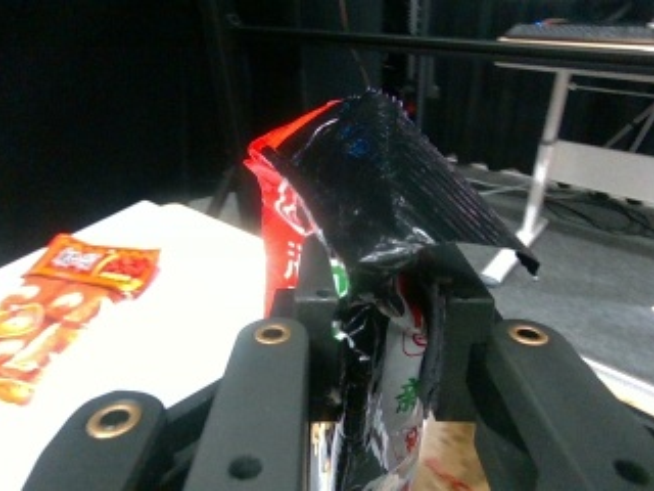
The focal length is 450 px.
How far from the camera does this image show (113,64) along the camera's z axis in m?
1.273

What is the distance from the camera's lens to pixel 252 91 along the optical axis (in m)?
1.611

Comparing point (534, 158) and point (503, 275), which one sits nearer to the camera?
point (503, 275)

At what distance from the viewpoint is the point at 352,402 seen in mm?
87

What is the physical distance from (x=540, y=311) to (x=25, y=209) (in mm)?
1524

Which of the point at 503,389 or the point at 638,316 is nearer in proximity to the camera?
the point at 503,389

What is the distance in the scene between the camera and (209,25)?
1446 millimetres

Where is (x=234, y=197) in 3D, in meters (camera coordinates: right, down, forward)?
(-0.384, -0.199, 1.843)

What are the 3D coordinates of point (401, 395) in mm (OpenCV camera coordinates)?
(15, 31, 90)

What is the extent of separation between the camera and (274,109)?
160.5 centimetres

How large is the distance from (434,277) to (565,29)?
4.741 feet

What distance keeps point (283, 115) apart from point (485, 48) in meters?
0.808

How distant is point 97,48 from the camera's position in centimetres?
121.9

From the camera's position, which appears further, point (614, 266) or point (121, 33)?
point (614, 266)

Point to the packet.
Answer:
(379, 193)

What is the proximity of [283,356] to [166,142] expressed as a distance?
160.6cm

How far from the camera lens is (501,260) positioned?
157.8 centimetres

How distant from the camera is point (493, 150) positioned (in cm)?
215.6
